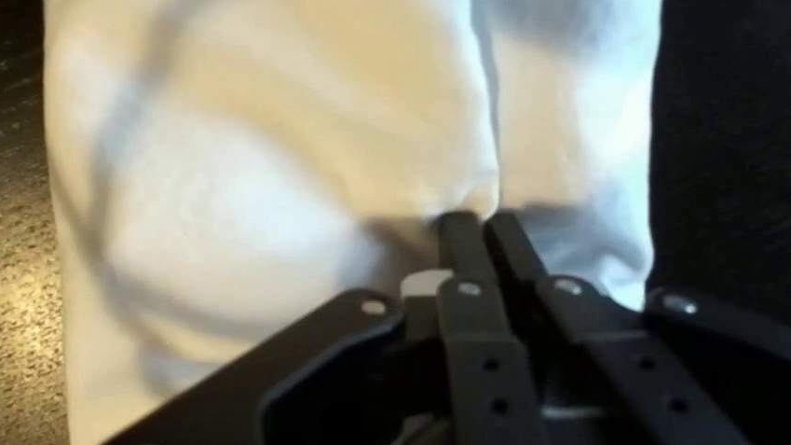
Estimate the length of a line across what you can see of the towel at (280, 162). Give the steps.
True size ~ 14.5 cm
Endpoints: (49, 162), (647, 162)
Size in the image = 647 - 49 = 598 px
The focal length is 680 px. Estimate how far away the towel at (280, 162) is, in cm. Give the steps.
Distance from the camera = focal length * true size / size in the image = 680 * 14.5 / 598 = 16.5 cm
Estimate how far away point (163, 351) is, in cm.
16.5
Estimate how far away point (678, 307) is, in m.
0.119
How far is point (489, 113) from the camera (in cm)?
15.9
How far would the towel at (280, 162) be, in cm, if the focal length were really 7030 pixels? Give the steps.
Distance from the camera = focal length * true size / size in the image = 7030 * 14.5 / 598 = 170.5 cm
